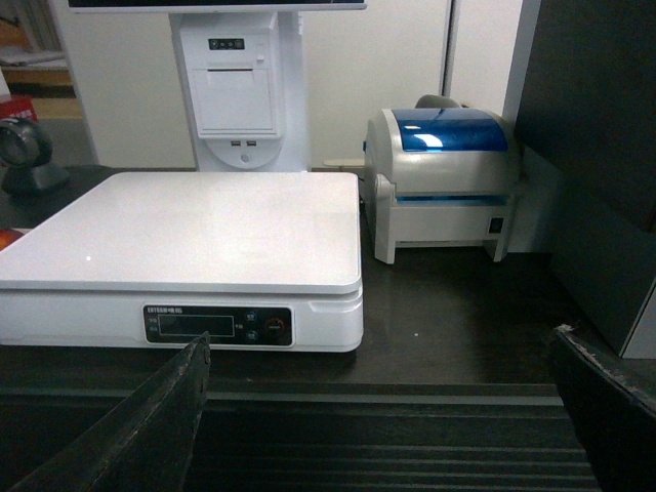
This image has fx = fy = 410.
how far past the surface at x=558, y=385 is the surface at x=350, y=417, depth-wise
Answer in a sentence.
The gap is 29.9 cm.
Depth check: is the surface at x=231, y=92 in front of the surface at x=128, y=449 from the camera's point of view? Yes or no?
No.
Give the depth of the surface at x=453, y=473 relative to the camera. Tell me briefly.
Close to 42.2 cm.
